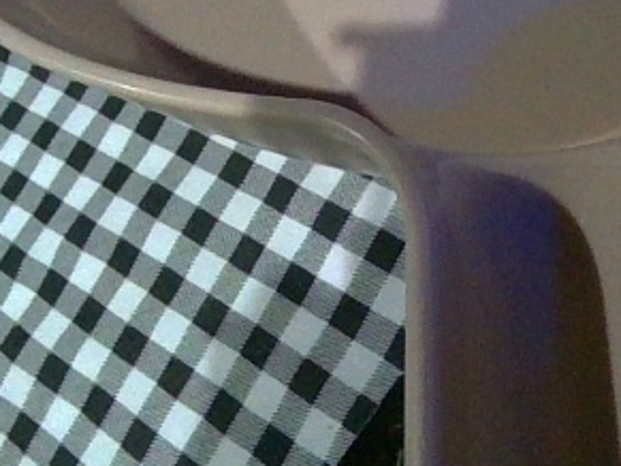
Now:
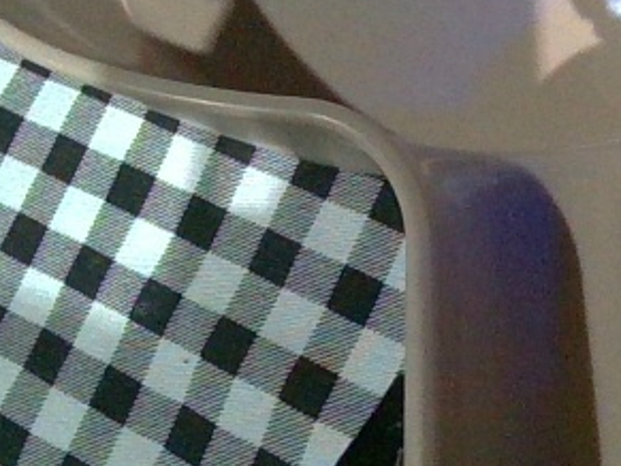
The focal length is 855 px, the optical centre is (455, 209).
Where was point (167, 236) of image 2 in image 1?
[323, 328]
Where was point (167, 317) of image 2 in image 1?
[318, 393]
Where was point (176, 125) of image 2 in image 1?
[336, 239]
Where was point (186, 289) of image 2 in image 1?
[335, 373]
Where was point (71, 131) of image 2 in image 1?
[255, 237]
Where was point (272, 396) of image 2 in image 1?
hidden
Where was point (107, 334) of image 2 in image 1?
[271, 402]
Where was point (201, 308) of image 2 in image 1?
[345, 389]
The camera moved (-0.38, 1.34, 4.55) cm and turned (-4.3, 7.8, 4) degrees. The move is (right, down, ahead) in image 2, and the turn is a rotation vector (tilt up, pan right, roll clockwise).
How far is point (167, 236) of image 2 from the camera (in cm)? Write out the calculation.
In image 1: (323, 328)
Lens distortion: small
Corrected for the turn = (323, 328) rotated by (4.3, -7.8, -4) degrees = (209, 279)
Disparity in y = 279 − 236 = 43 px
Pixels from centre = 279 − 209 = 70 px
Depth = (focal length × move down − pixels from centre × move ahead) ÷ disparity = (855 × 1.34 − 70 × 4.55) ÷ 43 = (1145.7 − 318.5) ÷ 43 = 827.2 ÷ 43 = 19.2 cm
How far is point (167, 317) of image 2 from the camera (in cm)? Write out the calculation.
In image 1: (318, 393)
Lens distortion: small
Corrected for the turn = (318, 393) rotated by (4.3, -7.8, -4) degrees = (209, 345)
Disparity in x = 209 − 167 = 42 px
Pixels from centre = 209 − 455 = -246 px
Depth = (focal length × move right − pixels from centre × move ahead) ÷ disparity = (855 × (-0.38) − (-246) × 4.55) ÷ 42 = (-324.9 − (-1119.3)) ÷ 42 = 794.4 ÷ 42 = 18.9 cm
